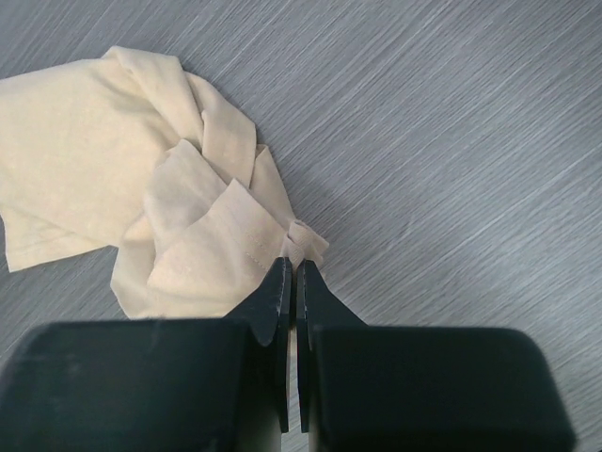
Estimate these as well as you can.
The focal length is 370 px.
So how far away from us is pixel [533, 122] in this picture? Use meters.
0.241m
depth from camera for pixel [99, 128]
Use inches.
12.0in
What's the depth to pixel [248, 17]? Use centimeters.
29.4cm
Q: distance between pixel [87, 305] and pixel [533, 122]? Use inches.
15.6in
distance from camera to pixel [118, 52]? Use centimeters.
29.5cm
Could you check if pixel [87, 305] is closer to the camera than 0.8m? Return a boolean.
True
